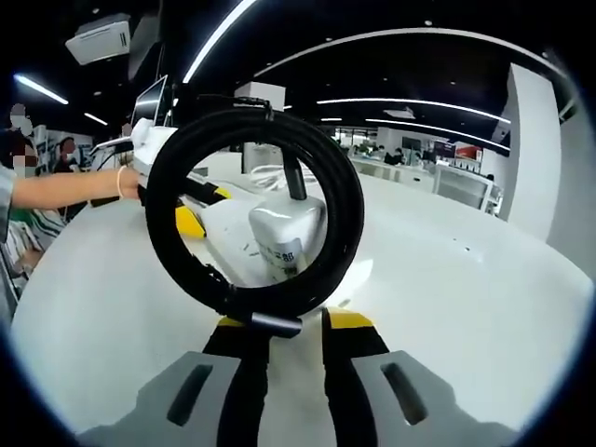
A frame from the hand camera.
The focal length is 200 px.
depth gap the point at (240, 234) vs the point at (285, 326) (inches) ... 5
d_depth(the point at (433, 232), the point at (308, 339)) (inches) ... 7
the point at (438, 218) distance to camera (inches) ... 14
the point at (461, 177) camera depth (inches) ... 37
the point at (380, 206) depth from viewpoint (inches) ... 16
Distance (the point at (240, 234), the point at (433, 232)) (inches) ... 12
